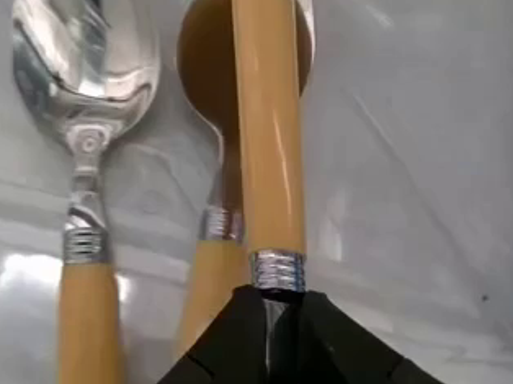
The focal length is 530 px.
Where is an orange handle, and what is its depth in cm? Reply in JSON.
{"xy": [89, 324], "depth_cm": 12.9}
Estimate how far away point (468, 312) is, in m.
0.15
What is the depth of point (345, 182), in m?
0.16
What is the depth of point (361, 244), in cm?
15.0
